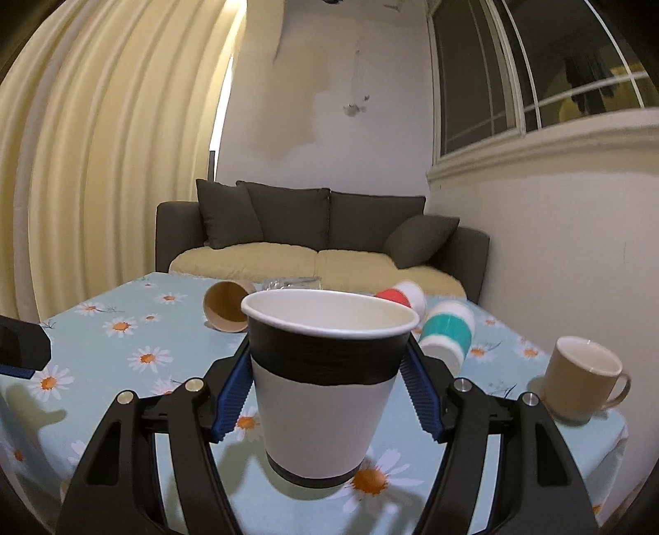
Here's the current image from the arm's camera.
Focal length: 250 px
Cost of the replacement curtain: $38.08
Give me the range from the camera to the spot at (185, 209). Answer in mm. Digits only.
888
Is the spot at (334, 335) less than 30 millimetres from the camera? True or false?
false
How far off is the daisy tablecloth located at (124, 354) from whoever took this picture (mm)? Digits only.
206
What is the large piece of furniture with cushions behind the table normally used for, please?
Sitting or lounging
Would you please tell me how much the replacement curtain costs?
$38.08
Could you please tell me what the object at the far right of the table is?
A beige mug
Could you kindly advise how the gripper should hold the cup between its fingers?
Gently, to avoid crushing it
Depth to the teal-banded cup located at (447, 333), please. Answer in mm. Digits only.
233
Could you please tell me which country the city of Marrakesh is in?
Marrakesh is in Morocco.
